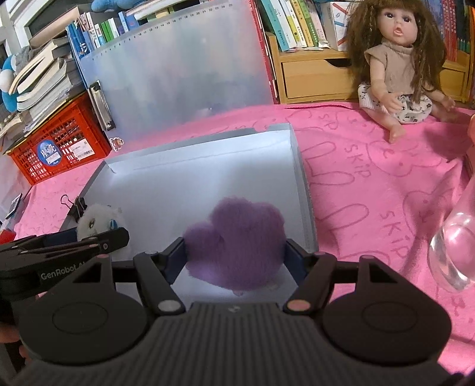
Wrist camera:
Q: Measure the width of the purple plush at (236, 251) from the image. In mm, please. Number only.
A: 60
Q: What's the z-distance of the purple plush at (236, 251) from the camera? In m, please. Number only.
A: 0.122
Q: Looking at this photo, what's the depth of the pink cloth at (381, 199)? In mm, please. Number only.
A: 192
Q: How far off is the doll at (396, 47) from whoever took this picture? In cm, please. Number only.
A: 21.0
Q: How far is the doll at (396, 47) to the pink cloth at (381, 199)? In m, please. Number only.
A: 0.239
